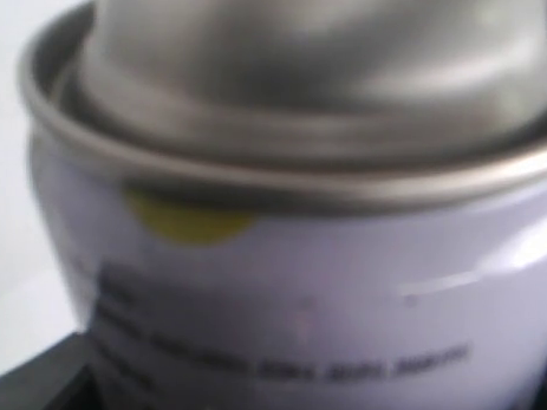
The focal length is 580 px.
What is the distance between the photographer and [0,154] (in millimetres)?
188

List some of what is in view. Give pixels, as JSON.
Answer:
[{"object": "spray can", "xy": [320, 286]}]

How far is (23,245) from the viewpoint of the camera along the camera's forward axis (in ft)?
0.645

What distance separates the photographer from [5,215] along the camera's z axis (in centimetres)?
19.1

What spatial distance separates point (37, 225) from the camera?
0.199m
